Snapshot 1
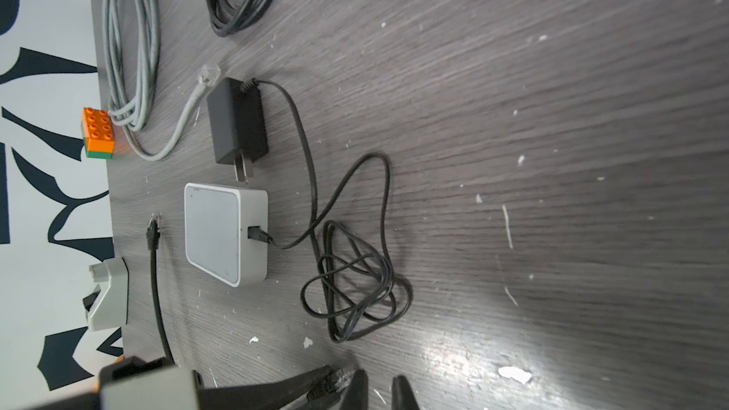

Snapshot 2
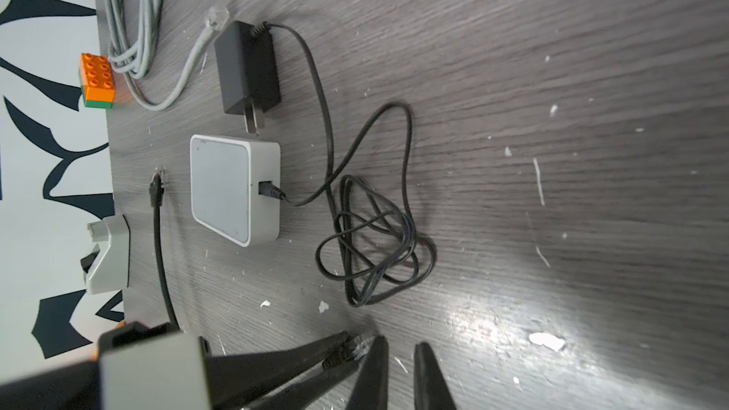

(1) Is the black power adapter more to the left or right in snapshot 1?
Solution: left
